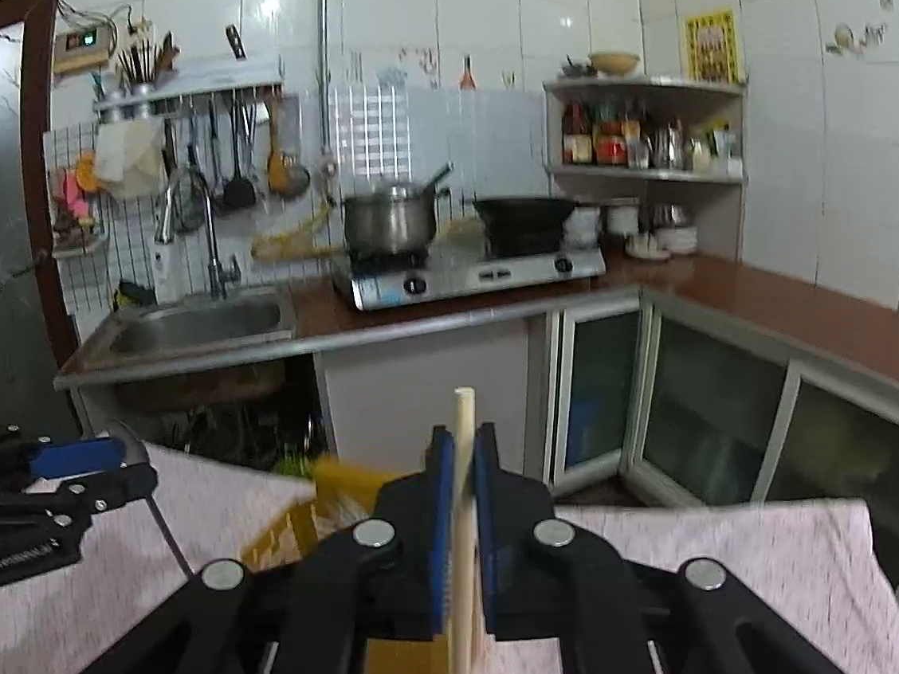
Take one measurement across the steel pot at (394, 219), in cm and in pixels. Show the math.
True size ≈ 18.4 cm
Edges: (391, 182), (412, 253)
Size in the image = √((412 − 391)² + (253 − 182)²) = 74 px
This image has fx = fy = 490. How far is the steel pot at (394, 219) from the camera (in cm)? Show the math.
Depth = focal length × true size / size in the image = 490 × 18.4 / 74 = 121.8 cm
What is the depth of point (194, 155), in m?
1.25
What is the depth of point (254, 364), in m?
1.05
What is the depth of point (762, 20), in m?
1.24
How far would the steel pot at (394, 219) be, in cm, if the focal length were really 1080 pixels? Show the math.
Depth = focal length × true size / size in the image = 1080 × 18.4 / 74 = 268.5 cm
